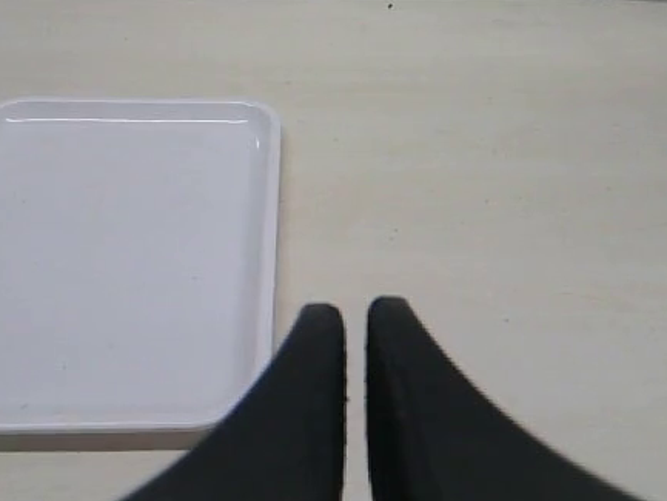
**depth of the point at (74,215)
Measure in mm. A rough figure will do. Answer in JSON.**
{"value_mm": 436}

**Which has more distance from the camera: the point at (640,438) or the point at (501,174)? Answer in JSON.**
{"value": "point at (501,174)"}

**What's the front-to-back distance from the point at (526,444) to the point at (469,228), relative to the camera (mm)? A rough figure will do. Answer in JSON.**
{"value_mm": 366}

